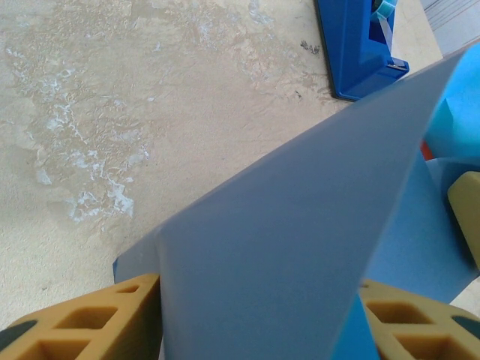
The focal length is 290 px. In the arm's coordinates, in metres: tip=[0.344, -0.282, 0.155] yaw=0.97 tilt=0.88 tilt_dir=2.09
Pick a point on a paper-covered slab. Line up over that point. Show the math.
Paper-covered slab: pixel (300, 225)
Spot straight below the gripper: (149, 276)
Offset right in the picture ≈ -0.004 m
Offset up in the picture ≈ 0.014 m
Picture right, in the arm's axes = (cos(yaw), sin(yaw)) = (cos(0.97), sin(0.97)) = (0.565, 0.825)
Picture up, in the arm's axes = (-sin(yaw), cos(yaw)) = (-0.825, 0.565)
Move = offset right × picture right + offset up × picture up = -0.004 × (0.565, 0.825) + 0.014 × (-0.825, 0.565) = (-0.014, 0.005) m
Goal = tip + move = (0.344, -0.282) + (-0.014, 0.005) = (0.330, -0.277) m
Distance to move = √((-0.014)² + 0.005²) = 0.015 m
Lined up to begin with (within 0.02 m)? 0.015 < 0.02, so yes
